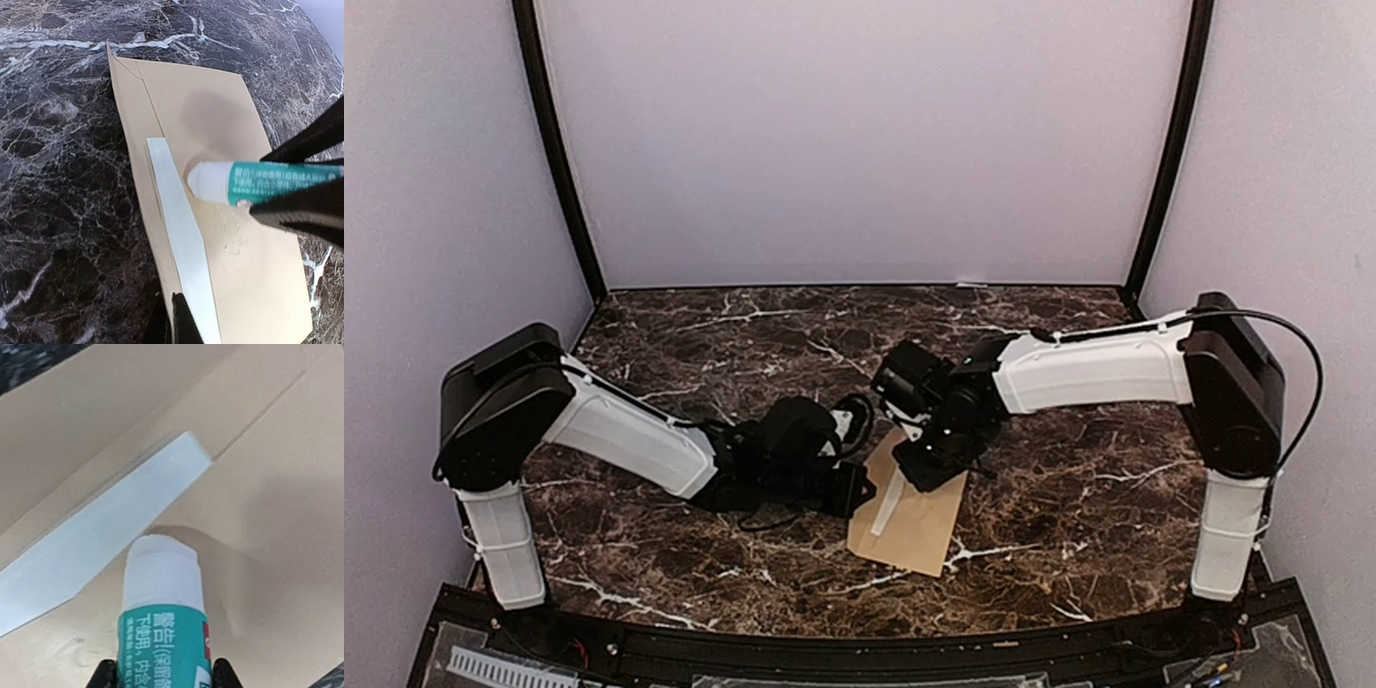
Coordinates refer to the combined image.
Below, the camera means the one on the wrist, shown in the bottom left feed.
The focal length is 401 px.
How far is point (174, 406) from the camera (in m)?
0.109
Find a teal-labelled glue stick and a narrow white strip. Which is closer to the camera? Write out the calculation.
Teal-labelled glue stick: at (162, 631), depth ~ 8.3 cm
Narrow white strip: at (57, 554), depth ~ 11.4 cm
Compare the depths: 8.3 < 11.4
Answer: teal-labelled glue stick
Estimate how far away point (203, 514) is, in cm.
11.4
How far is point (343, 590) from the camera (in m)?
0.120
